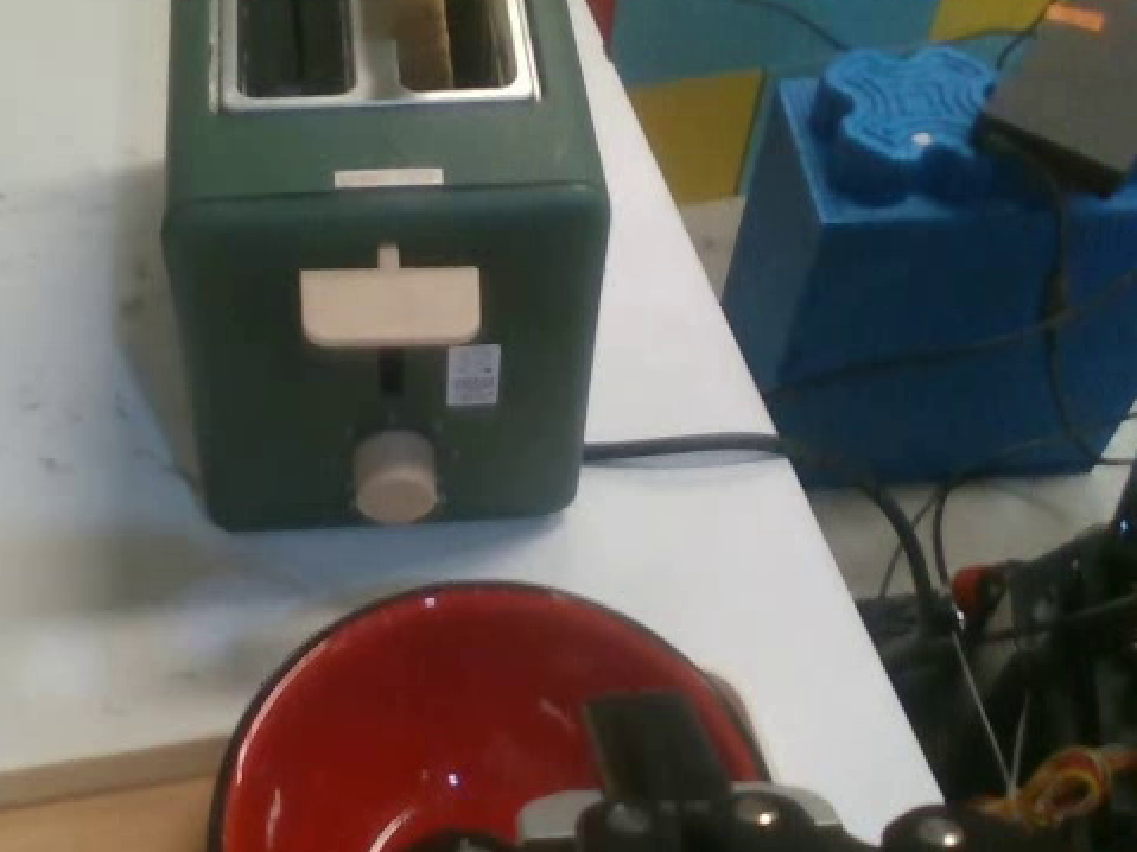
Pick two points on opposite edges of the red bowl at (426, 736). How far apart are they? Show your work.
Real size ≈ 14.5 cm
Opposite edges: (212, 809), (681, 652)
Size in pixels = √((681 - 212)² + (809 - 652)²) = 495 px
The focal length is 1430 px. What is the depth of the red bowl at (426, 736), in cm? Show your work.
Depth = focal length · real size / size in pixels = 1430 · 14.5 / 495 = 41.9 cm
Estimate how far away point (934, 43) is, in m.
1.306
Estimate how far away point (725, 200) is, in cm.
141.7
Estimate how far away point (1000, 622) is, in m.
0.835
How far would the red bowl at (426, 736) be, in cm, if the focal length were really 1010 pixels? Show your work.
Depth = focal length · real size / size in pixels = 1010 · 14.5 / 495 = 29.6 cm
